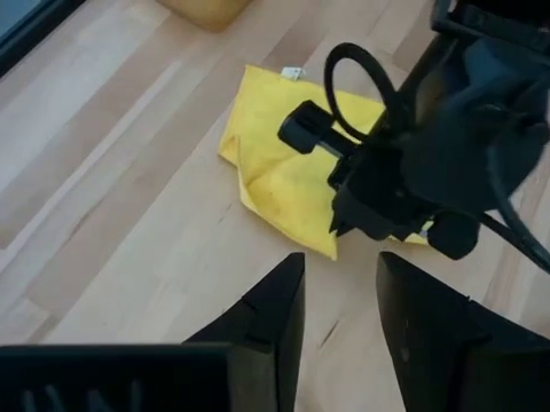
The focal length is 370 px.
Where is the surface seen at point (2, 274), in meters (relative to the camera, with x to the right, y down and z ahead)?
(-0.274, 0.069, 0.393)

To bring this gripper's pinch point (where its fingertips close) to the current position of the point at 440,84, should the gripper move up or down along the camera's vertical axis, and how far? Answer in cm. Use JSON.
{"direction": "up", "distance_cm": 8.5}

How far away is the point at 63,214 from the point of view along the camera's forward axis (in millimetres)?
415

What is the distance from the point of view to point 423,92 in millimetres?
205

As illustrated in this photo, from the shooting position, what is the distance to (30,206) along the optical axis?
1.364ft

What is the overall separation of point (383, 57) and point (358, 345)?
37.5cm

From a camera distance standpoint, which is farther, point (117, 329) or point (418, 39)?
point (418, 39)

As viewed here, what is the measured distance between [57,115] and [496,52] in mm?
456

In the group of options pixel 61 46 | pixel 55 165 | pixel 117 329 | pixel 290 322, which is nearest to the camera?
pixel 290 322

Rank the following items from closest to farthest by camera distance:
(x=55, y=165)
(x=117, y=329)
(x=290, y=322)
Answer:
(x=290, y=322) < (x=117, y=329) < (x=55, y=165)

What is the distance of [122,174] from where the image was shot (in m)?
0.43

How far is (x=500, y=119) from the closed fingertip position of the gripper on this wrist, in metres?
0.13

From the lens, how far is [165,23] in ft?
1.64

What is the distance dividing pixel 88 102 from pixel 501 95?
17.45 inches

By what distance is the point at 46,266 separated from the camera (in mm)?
397

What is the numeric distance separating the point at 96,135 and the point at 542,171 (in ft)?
1.82

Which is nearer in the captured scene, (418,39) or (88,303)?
(88,303)

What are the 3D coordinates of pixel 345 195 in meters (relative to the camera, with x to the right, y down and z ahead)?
(0.052, -0.008, 0.270)

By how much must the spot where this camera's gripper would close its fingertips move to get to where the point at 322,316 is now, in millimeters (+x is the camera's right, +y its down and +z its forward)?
(33, 98, 282)

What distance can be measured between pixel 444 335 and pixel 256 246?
35.3 cm

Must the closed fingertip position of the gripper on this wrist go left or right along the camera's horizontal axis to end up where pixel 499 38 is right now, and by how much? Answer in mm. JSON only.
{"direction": "right", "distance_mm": 102}

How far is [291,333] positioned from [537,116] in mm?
170

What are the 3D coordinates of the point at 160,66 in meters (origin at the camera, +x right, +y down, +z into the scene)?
(-0.142, -0.175, 0.479)

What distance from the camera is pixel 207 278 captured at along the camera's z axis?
0.40 metres

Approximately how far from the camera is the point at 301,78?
483 millimetres

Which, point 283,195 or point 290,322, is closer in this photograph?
point 290,322

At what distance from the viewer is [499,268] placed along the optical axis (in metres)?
0.41
